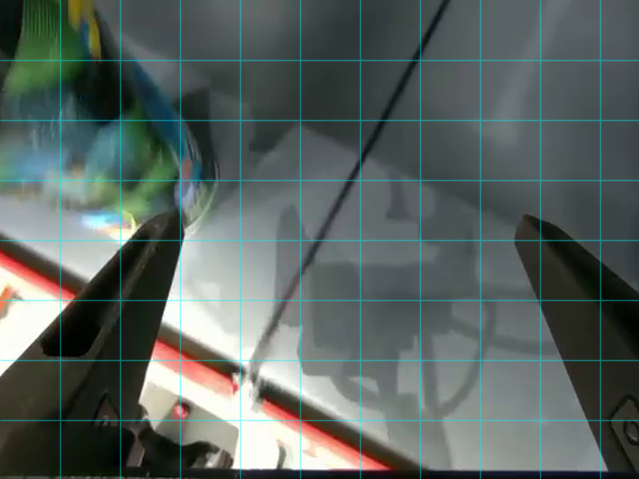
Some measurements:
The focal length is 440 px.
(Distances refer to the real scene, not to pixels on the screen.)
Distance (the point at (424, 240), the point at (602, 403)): 140 mm.
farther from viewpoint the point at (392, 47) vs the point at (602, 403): The point at (392, 47).
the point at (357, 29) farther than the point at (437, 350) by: 36 mm.
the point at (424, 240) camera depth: 222 mm.
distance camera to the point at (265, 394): 212 mm.
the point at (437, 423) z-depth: 204 mm.
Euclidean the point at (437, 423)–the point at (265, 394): 82 mm.
